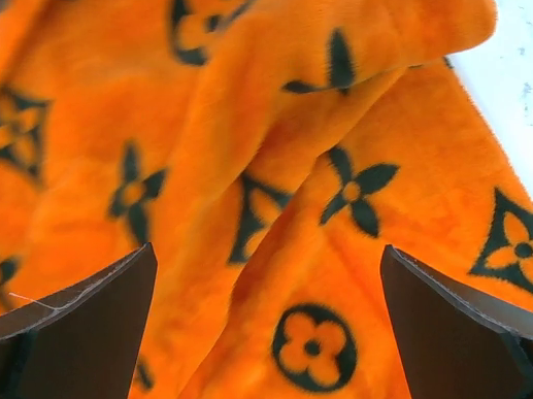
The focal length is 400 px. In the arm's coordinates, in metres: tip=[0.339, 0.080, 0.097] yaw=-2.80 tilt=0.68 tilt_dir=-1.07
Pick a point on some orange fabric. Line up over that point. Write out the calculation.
Orange fabric: pixel (192, 103)
Where the gripper would land: (281, 219)
Offset right in the picture ≈ -0.043 m
Offset up in the picture ≈ 0.059 m
Picture right, in the arm's axes = (cos(yaw), sin(yaw)) = (cos(-2.80), sin(-2.80)) = (-0.942, -0.335)
Picture up, in the arm's axes = (-sin(yaw), cos(yaw)) = (0.335, -0.942)
Move = offset right × picture right + offset up × picture up = -0.043 × (-0.942, -0.335) + 0.059 × (0.335, -0.942) = (0.060, -0.041) m
Target = tip + move = (0.339, 0.080) + (0.060, -0.041) = (0.399, 0.039) m
Distance to move = √(0.060² + (-0.041)²) = 0.073 m
Lined up already (within 0.02 m)? 0.073 ≥ 0.02, so no
